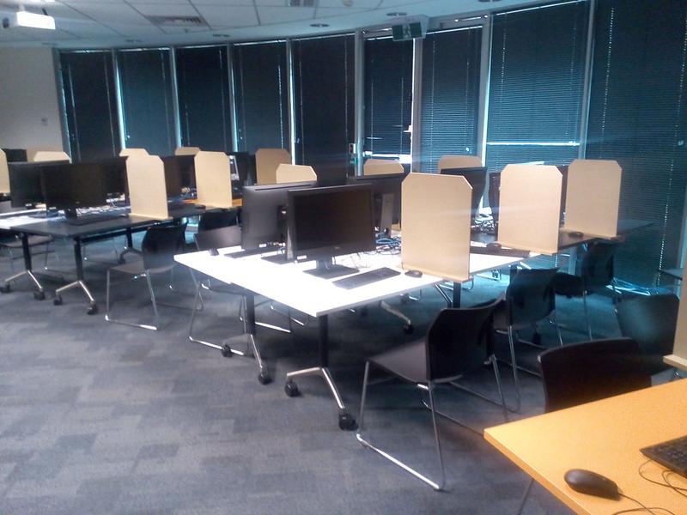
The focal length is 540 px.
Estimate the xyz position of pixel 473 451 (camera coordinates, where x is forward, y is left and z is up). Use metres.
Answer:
(2.58, -0.62, -0.92)

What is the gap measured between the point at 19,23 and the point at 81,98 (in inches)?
138

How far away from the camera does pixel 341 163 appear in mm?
7320

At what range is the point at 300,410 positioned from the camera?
9.67ft

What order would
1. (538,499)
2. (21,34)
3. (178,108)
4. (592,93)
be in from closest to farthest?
(538,499) < (592,93) < (21,34) < (178,108)

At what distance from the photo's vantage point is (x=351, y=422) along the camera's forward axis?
2.75m

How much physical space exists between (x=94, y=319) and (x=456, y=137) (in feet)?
13.7

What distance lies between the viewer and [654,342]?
2365 millimetres

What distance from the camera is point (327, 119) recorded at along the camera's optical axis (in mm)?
7359

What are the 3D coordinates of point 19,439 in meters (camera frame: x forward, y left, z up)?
(2.69, 1.61, -0.90)

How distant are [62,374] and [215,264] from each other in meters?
1.22

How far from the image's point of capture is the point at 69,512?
217 cm

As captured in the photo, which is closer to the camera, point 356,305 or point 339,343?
point 356,305

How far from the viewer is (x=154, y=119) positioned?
8.53 metres

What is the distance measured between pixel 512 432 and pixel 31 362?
10.9 ft

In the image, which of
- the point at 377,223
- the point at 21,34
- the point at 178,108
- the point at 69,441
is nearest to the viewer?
the point at 69,441

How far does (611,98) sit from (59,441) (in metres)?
4.89

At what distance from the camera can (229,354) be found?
3672mm

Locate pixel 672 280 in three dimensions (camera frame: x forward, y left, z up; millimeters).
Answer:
(4469, -2714, -188)

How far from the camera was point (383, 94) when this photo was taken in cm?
676

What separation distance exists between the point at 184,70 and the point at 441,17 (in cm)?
414

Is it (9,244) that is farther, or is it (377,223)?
(9,244)

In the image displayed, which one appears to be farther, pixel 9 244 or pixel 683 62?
pixel 9 244
